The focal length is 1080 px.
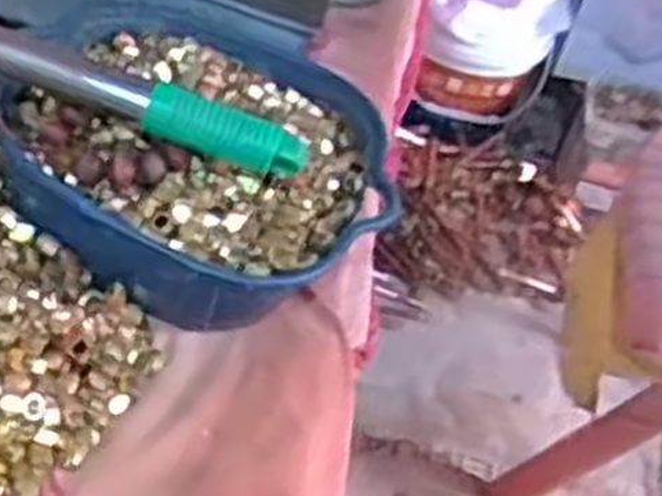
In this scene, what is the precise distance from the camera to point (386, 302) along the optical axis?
1.416 m

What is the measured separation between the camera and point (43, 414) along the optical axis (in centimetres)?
52.2

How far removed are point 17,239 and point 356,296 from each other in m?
0.244

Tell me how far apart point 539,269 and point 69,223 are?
3.424ft

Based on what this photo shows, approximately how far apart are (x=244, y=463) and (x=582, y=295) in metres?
0.606

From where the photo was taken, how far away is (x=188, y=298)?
59.2 centimetres

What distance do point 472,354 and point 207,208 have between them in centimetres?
86.1

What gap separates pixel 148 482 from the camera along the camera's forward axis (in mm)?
528

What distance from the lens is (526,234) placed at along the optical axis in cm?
157.2

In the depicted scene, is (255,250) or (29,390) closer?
(29,390)

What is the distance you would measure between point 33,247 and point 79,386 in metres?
0.085

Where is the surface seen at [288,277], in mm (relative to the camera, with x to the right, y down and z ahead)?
(-23, 16, 566)

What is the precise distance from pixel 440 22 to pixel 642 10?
0.924 feet

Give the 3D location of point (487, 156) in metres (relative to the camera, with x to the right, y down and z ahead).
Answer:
(0.210, -0.127, 1.683)

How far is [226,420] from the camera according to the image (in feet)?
1.876

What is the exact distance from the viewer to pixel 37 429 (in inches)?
20.53

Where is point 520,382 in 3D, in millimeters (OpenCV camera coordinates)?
(214, 163, 1375)

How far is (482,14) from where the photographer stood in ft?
5.460

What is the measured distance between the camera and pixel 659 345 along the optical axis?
0.984m
